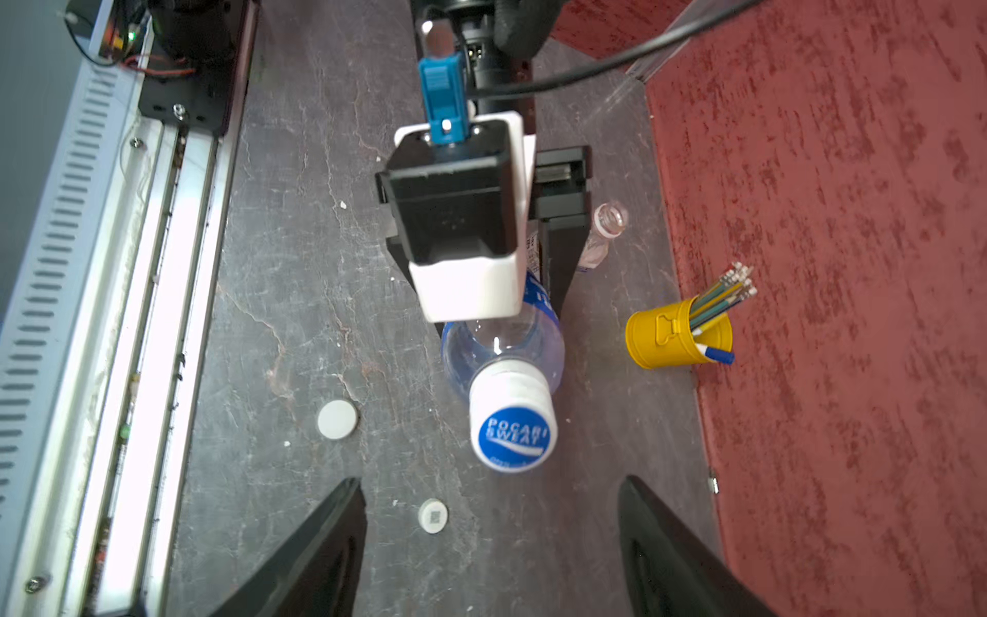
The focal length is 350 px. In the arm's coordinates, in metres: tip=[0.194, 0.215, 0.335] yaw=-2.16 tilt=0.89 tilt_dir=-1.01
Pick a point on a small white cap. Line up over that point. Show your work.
Small white cap: at (337, 416)
Spot straight below the gripper: (353, 443)
Offset right in the picture ≈ -0.020 m
Offset up in the picture ≈ 0.025 m
Picture right, in the arm's axes = (cos(yaw), sin(yaw)) = (cos(-2.16), sin(-2.16)) = (-0.556, -0.831)
Picture up, in the arm's axes = (-sin(yaw), cos(yaw)) = (0.831, -0.556)
Move = offset right * picture right + offset up * picture up = -0.020 * (-0.556, -0.831) + 0.025 * (0.831, -0.556) = (0.032, 0.003) m
Goal = tip + move = (0.194, 0.215) + (0.032, 0.003) = (0.226, 0.218) m
Distance to move = sqrt(0.032^2 + 0.003^2) = 0.032 m
Already lined up (within 0.02 m)? 0.032 >= 0.02, so no
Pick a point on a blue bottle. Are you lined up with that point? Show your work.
Blue bottle: at (501, 356)
Spot straight below the gripper: (353, 443)
Offset right in the picture ≈ 0.019 m
Offset up in the picture ≈ 0.043 m
Picture right, in the arm's axes = (cos(yaw), sin(yaw)) = (cos(-2.16), sin(-2.16)) = (-0.556, -0.831)
Picture up, in the arm's axes = (-sin(yaw), cos(yaw)) = (0.831, -0.556)
Move = offset right * picture right + offset up * picture up = 0.019 * (-0.556, -0.831) + 0.043 * (0.831, -0.556) = (0.025, -0.040) m
Goal = tip + move = (0.194, 0.215) + (0.025, -0.040) = (0.219, 0.175) m
Distance to move = sqrt(0.025^2 + (-0.040)^2) = 0.047 m
Lined up (within 0.02 m)? 0.047 >= 0.02, so no
